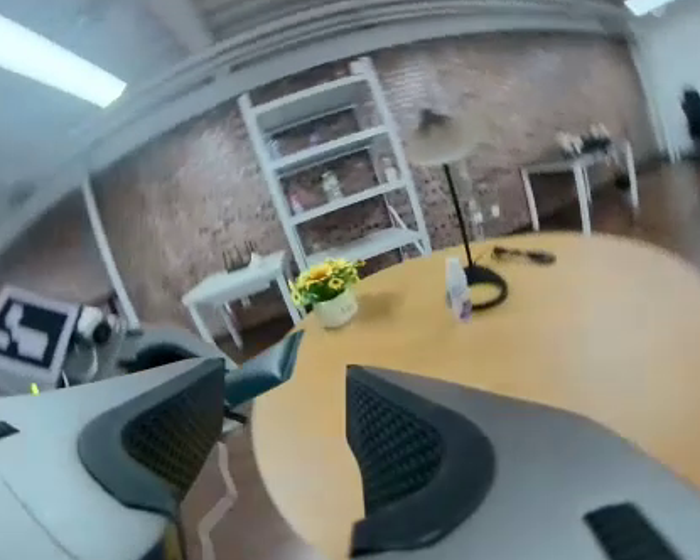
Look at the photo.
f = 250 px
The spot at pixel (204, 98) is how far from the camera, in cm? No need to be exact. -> 187
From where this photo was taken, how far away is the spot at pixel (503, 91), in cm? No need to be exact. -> 229
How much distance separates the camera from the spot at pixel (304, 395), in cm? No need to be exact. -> 50
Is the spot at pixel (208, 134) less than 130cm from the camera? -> No.
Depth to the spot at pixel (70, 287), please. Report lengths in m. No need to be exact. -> 2.13
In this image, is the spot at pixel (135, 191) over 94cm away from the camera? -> Yes.
